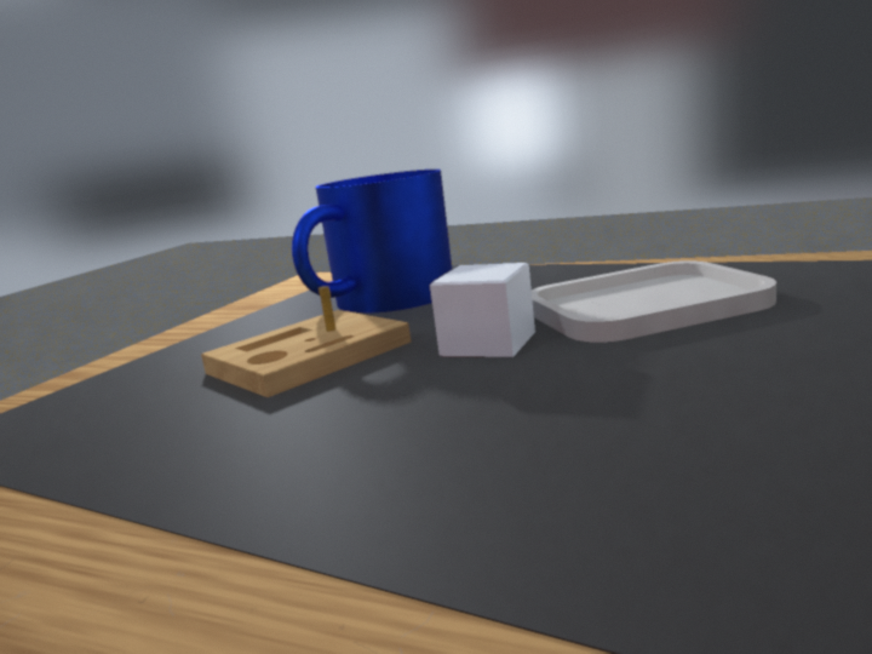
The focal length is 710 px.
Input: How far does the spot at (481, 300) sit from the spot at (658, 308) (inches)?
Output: Around 3 in.
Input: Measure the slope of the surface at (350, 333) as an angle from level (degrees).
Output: Around 4 deg.
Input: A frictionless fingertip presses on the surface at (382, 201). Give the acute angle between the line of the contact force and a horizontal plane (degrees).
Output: Around 0 deg.
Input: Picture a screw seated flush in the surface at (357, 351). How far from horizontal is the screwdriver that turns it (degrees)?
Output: Around 0 deg.
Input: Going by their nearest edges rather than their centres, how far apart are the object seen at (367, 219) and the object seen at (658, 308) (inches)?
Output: Around 3 in.
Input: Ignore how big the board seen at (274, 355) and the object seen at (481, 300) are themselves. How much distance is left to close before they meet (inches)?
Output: Around 1 in.
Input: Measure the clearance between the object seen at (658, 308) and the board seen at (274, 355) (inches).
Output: Around 3 in.
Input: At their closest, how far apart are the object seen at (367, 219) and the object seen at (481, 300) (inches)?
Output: Around 3 in.
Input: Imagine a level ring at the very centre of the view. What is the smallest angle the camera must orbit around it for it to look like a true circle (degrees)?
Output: Around 74 deg.
